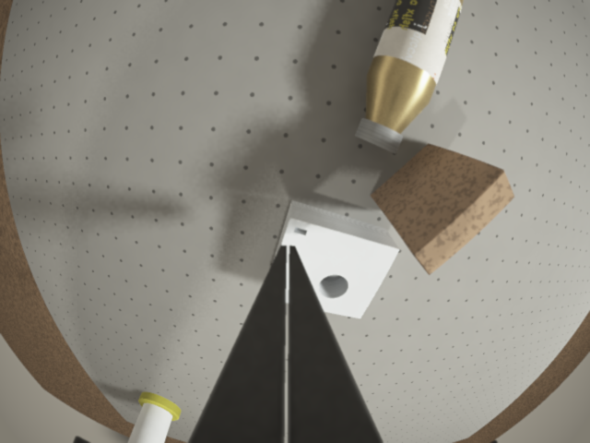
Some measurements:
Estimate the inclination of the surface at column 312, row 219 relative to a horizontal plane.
90 degrees
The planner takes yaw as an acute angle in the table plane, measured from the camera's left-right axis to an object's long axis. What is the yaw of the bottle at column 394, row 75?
70 degrees
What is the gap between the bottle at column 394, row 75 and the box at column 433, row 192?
2 cm
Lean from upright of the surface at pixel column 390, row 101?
61 degrees
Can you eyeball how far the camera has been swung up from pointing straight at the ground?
24 degrees
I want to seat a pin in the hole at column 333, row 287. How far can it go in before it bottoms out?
2 cm
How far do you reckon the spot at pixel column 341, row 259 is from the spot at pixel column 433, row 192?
8 cm
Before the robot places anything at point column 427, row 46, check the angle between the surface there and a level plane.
2 degrees
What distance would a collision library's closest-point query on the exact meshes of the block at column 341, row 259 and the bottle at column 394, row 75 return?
6 cm
